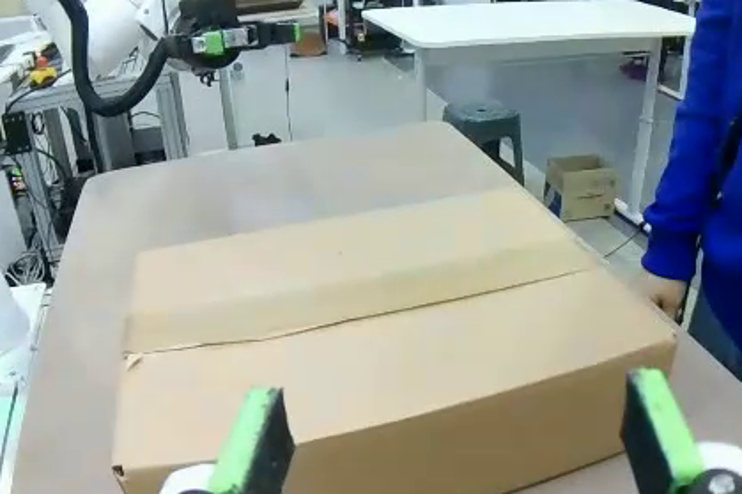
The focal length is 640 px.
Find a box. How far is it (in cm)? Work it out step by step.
Position in the image: (581, 186)
Edges: (580, 156), (580, 218)
Span in pixels = 218 - 156 = 62 px
Actual span ≈ 24.2 cm
Depth = focal length × actual span / span in pixels = 640 × 24.2 / 62 = 249.8 cm
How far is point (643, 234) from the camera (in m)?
2.349
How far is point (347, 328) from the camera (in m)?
0.414
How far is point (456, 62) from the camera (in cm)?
167.4
